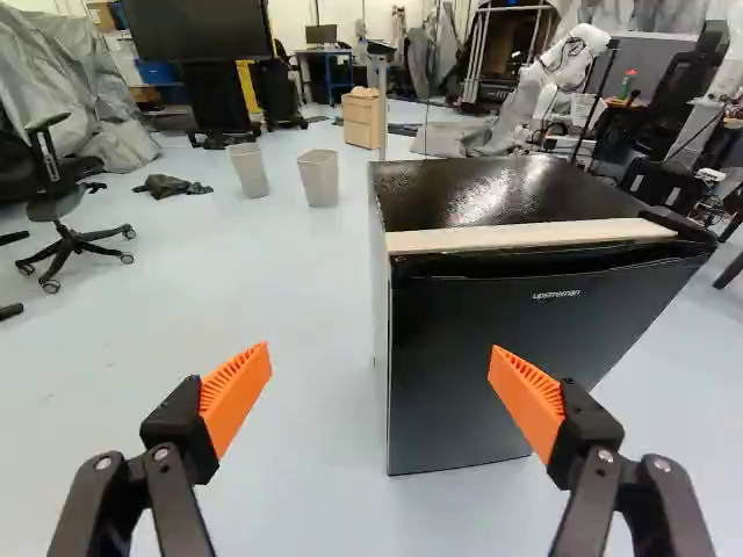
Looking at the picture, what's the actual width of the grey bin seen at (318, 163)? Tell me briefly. Around 0.28 m, I'd say.
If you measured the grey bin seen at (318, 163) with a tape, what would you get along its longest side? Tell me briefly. close to 0.43 m
